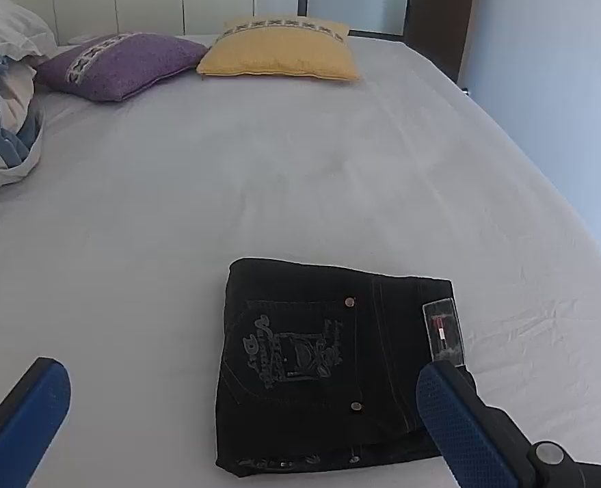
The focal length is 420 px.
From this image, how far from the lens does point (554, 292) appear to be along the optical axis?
0.552 metres

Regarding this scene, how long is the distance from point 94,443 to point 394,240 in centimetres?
47.4

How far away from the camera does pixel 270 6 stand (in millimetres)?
2668

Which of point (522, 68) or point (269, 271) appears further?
point (522, 68)

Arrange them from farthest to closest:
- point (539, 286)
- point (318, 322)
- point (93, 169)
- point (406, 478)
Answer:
point (93, 169), point (539, 286), point (318, 322), point (406, 478)

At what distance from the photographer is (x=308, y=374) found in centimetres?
40.0

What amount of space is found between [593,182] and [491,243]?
139.6 centimetres

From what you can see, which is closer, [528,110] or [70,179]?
[70,179]

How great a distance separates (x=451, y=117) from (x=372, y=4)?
3.423 metres

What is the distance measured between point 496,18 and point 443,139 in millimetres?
1853

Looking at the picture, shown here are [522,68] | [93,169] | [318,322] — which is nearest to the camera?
[318,322]

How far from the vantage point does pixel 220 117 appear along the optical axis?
2.932ft

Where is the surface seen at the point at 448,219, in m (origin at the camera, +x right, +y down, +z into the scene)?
(0.244, -0.040, 0.664)

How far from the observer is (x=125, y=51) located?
3.162ft

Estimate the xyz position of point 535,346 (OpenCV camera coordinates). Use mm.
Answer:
(308, 130, 479)

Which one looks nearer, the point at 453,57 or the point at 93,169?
the point at 93,169

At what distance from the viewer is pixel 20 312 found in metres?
0.445

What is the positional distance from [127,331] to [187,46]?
0.936 m

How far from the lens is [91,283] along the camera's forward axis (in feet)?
1.632

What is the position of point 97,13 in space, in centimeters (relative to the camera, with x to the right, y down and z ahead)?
(-116.8, -139.3, 203.7)

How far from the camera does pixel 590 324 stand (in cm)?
50.8

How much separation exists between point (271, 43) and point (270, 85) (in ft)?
0.441

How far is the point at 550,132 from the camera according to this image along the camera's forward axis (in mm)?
1816
